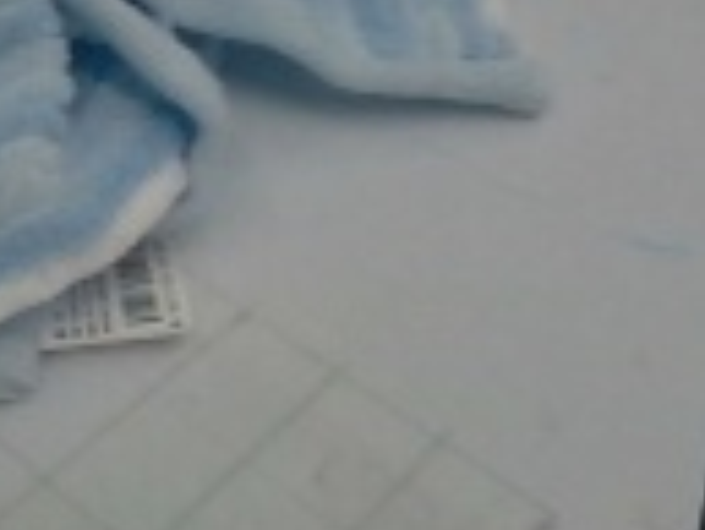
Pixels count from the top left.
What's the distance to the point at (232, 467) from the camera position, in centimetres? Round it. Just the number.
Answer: 18
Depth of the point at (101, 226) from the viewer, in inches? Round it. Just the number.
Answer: 7
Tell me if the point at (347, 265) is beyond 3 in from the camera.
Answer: yes
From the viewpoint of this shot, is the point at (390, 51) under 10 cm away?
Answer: no
